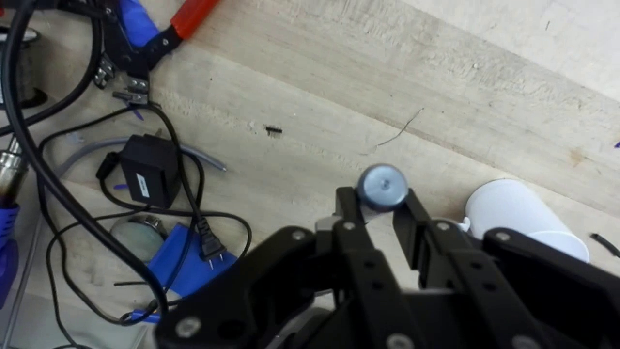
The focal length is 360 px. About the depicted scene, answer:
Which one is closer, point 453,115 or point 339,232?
point 339,232

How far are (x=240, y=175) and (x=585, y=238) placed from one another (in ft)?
1.182

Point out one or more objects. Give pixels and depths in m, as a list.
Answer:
- marker (383, 188): 0.155 m
- black adapter (151, 169): 0.297 m

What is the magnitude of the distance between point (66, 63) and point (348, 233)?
1.036ft

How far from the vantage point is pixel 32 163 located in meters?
0.238

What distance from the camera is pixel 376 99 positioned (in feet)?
1.013

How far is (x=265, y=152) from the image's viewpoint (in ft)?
1.117

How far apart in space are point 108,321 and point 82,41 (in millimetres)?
364

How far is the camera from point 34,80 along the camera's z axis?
0.318 metres

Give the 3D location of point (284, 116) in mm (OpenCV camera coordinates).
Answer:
(-25, -54, 321)

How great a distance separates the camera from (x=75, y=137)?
34.3cm

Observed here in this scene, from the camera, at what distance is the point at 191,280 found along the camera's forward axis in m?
0.388

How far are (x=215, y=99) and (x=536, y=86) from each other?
274 mm

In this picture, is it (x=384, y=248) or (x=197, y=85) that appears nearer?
(x=197, y=85)

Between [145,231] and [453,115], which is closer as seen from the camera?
[453,115]

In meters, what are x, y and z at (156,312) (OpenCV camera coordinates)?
(-0.195, 0.172, 0.445)

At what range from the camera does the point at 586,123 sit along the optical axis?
30.9 cm

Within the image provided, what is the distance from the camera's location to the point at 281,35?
28.7 cm
